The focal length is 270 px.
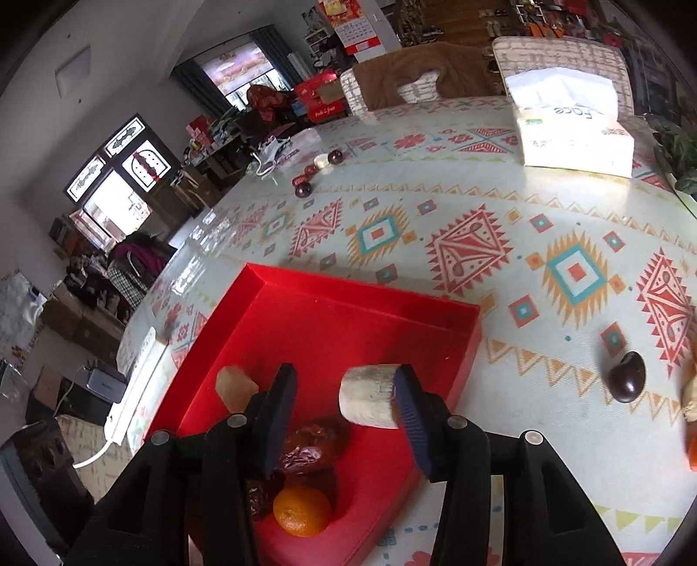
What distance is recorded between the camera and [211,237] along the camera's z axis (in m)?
0.501

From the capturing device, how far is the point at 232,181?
11.624 feet

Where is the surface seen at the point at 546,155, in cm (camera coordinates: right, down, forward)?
(20.3, -14.5, 18.0)

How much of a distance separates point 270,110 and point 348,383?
143.12 inches

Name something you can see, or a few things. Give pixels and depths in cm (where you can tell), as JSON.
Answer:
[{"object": "tissue box", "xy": [571, 135]}, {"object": "patterned tablecloth", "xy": [479, 209], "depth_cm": 21.0}, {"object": "shiny dark plum-like fruit", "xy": [626, 382]}, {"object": "pale cylindrical chunk", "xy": [370, 394], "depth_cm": 13.0}]

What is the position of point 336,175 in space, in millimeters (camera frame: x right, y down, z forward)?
(-12, -192, 380)

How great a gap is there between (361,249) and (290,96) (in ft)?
12.008

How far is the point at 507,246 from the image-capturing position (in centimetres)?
17.7

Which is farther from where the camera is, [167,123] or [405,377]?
[167,123]

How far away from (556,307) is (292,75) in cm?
697.6

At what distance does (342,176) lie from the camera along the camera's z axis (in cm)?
37.0

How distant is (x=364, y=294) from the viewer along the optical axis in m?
0.183

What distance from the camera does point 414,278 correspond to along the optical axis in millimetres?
203

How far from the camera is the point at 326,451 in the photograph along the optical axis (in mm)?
131

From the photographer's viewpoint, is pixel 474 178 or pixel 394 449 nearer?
pixel 394 449

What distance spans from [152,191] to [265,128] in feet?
8.199

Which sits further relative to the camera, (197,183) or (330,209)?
(197,183)

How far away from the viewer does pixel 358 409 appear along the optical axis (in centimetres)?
13.2
